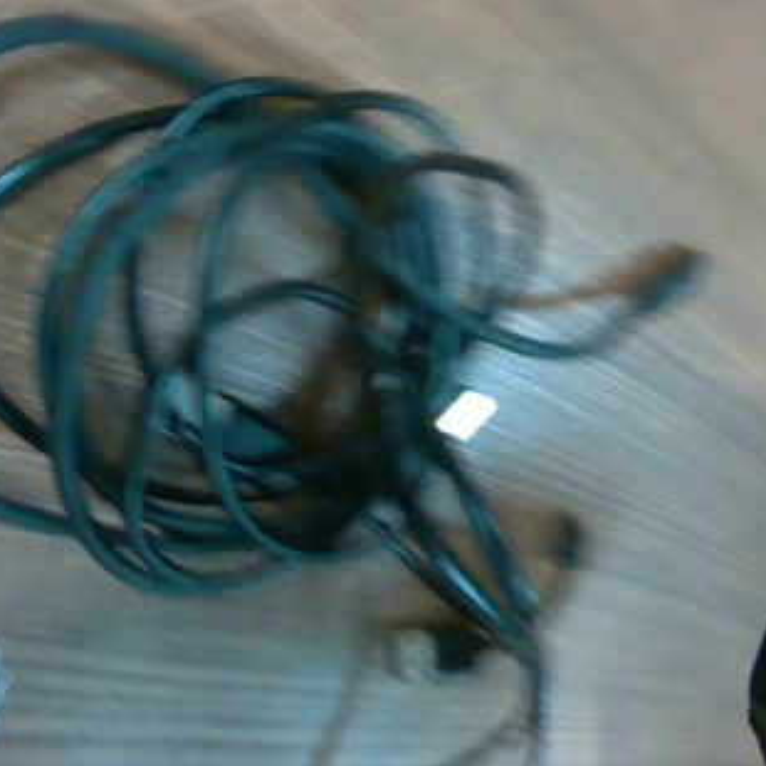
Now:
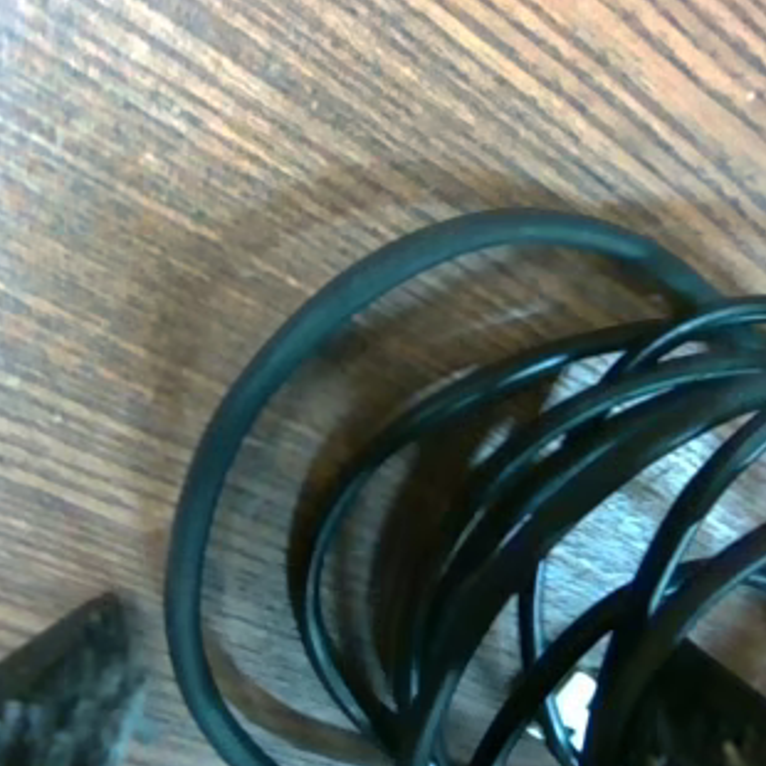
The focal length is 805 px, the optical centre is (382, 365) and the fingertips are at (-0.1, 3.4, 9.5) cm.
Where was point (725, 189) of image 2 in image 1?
[216, 2]
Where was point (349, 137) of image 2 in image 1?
out of view
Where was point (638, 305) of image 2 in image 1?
[166, 92]
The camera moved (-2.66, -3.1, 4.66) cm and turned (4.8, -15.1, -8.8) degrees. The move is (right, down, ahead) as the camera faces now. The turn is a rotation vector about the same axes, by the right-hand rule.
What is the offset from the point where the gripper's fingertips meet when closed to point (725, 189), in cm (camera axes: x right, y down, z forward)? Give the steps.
Same point in image 1: (216, 2)
Lens distortion: small
Without the rotation = (216, 2) rotated by (-4.8, 15.1, 8.8) degrees = (481, 80)
Shift in x = 481 - 725 = -244 px
Pixels from centre = 481 - 382 = 99 px
Depth = (focal length * move right - pixels from centre * move ahead) / shift = (805 * (-2.66) - 99 * 4.66) / (-244) = (-2141.3 - 461.34) / (-244) = -2602.64 / (-244) = 10.7 cm
Right of the camera = (x - centre x) * depth / focal length = (725 - 382) * 10.7 / 805 = 4.6 cm
Down from the camera = (y - centre y) * depth / focal length = (189 - 365) * 10.7 / 805 = -2.3 cm
From the fingertips = (right, down, depth) - fingertips = (4.6, -2.3, 10.7) - (-0.1, 3.4, 9.5) = (4.7, -5.7, 1.2) cm
Between the fingers? no
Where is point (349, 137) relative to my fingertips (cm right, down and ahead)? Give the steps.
Same point in image 1: out of view, so can't triangulate
Estimated depth ≈ 8.9 cm
Right of the camera = (x - centre x) * depth / focal length = (349 - 382) * 8.9 / 805 = -0.4 cm
Down from the camera = (y - centre y) * depth / focal length = (137 - 365) * 8.9 / 805 = -2.5 cm
From the fingertips = (right, down, depth) - fingertips = (-0.4, -2.5, 8.9) - (-0.1, 3.4, 9.5) = (-0.3, -5.9, -0.6) cm
Between the fingers? no
